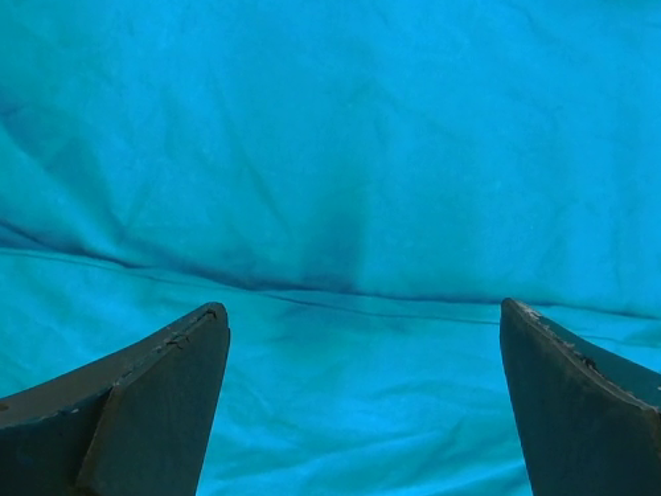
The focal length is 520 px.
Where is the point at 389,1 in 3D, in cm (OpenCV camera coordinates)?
(2.6, -10.7, 22.3)

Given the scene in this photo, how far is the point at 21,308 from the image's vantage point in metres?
0.201

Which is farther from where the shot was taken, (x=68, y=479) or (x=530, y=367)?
(x=530, y=367)

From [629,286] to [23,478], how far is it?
24.6cm

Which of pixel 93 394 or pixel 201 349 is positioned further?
pixel 201 349

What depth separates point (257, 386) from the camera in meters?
0.209

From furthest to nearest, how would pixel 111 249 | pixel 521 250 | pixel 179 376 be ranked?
pixel 521 250
pixel 111 249
pixel 179 376

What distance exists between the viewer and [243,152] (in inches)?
8.51

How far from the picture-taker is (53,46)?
0.685ft

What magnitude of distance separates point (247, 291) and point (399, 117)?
0.324 feet

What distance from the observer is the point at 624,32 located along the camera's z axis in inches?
9.23

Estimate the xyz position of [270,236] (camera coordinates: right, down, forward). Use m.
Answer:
(-0.025, -0.005, 0.216)

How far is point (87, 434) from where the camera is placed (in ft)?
0.252

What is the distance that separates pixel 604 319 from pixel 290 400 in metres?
0.145

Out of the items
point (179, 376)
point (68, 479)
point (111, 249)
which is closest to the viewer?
point (68, 479)

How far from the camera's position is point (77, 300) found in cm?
20.1

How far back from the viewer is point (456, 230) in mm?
225

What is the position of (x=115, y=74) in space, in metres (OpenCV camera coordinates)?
(-0.086, -0.070, 0.211)

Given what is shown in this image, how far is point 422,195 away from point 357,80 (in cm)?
5.7

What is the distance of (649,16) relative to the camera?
0.235 metres

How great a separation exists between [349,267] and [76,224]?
11.0 centimetres

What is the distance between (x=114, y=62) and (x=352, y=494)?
0.199m
